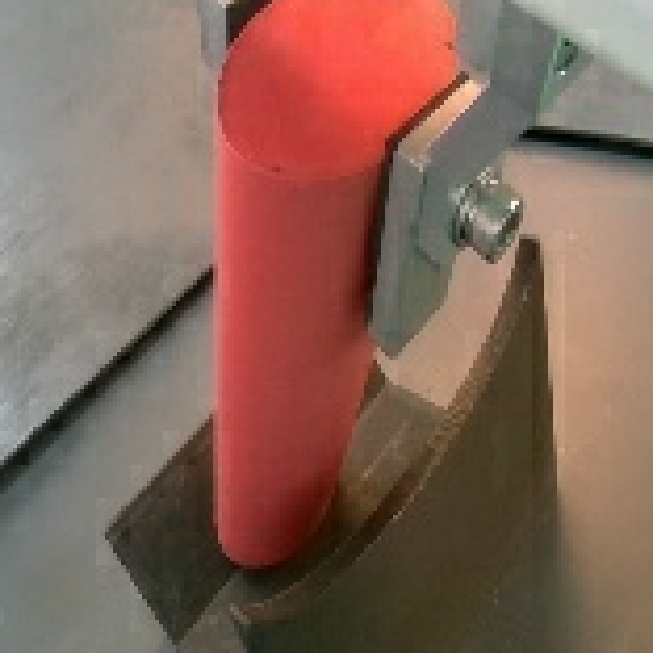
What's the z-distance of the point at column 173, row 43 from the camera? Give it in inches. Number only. 16.9
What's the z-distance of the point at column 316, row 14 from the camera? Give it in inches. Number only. 5.6
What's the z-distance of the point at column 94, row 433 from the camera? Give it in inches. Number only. 13.1
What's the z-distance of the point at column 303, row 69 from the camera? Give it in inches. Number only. 5.2
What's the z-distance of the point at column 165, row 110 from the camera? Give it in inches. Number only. 16.2
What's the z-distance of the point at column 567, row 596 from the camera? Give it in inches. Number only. 8.1
